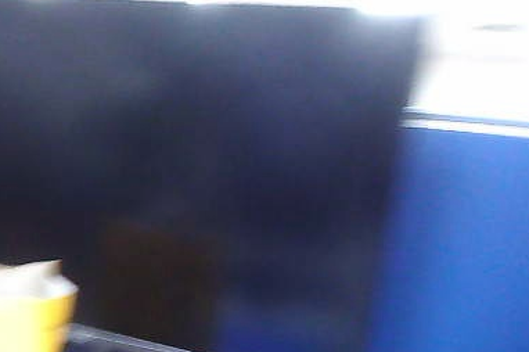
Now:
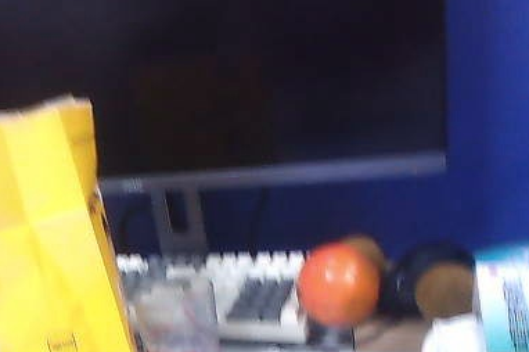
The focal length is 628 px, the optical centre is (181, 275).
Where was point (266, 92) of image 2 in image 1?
[220, 294]
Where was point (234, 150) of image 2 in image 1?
[180, 333]
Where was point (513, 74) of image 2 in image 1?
[426, 326]
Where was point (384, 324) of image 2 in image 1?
out of view
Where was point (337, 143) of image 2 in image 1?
out of view
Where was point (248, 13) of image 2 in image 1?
[219, 227]
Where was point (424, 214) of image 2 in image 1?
out of view
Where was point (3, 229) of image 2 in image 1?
out of view
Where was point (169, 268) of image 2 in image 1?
out of view
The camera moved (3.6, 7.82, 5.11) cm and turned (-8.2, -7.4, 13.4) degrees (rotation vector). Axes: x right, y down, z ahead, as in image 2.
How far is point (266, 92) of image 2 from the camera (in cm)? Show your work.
In image 1: (220, 294)
Lens distortion: small
Without the rotation = (220, 294) rotated by (8.2, 7.4, -13.4) degrees = (295, 185)
Parallax in y = 185 - 92 = 93 px
Pixels from centre = 185 - 275 = -90 px
Depth = (focal length * move down - pixels from centre * move ahead) / parallax = (628 * 7.82 - (-90) * 5.11) / 93 = (4910.96 - (-459.9)) / 93 = 5370.86 / 93 = 57.8 cm
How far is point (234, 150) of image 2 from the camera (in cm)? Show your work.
In image 1: (180, 333)
Lens distortion: small
Without the rotation = (180, 333) rotated by (8.2, 7.4, -13.4) degrees = (264, 233)
Parallax in y = 233 - 150 = 83 px
Pixels from centre = 233 - 275 = -42 px
Depth = (focal length * move down - pixels from centre * move ahead) / parallax = (628 * 7.82 - (-42) * 5.11) / 83 = (4910.96 - (-214.62)) / 83 = 5125.58 / 83 = 61.8 cm
